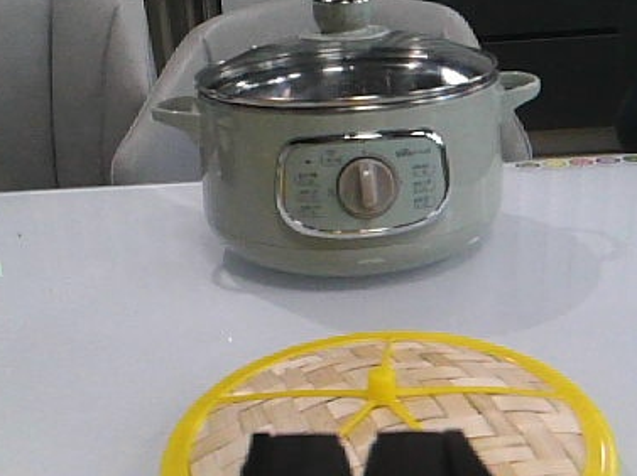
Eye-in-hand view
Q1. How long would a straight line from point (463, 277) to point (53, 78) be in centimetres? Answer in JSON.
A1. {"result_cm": 112.1}

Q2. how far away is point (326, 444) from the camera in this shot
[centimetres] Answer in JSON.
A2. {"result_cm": 11.2}

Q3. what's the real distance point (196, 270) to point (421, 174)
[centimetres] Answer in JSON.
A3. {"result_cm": 20.6}

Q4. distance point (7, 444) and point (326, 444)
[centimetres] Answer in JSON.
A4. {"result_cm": 39.8}

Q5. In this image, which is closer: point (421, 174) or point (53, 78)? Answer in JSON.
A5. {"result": "point (421, 174)"}

